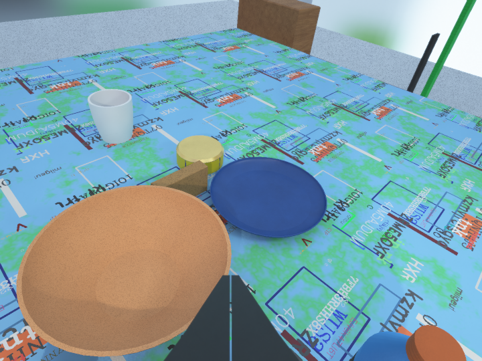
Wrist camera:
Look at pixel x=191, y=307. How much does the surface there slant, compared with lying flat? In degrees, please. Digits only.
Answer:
46
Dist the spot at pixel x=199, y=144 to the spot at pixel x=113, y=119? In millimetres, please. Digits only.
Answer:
160
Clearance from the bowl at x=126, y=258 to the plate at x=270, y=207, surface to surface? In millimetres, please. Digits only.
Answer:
53
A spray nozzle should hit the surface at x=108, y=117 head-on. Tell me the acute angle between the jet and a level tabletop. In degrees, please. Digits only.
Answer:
3
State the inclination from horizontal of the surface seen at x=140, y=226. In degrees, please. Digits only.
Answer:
42
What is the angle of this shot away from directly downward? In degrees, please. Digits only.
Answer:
50
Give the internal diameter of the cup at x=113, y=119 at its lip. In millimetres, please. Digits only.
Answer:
68
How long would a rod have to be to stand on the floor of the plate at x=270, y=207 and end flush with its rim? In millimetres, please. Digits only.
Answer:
14
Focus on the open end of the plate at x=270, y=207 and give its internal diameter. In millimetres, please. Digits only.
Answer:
188
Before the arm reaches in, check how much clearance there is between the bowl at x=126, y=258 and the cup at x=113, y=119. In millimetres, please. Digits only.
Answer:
198
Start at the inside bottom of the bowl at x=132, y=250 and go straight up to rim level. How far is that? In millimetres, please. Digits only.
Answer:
61
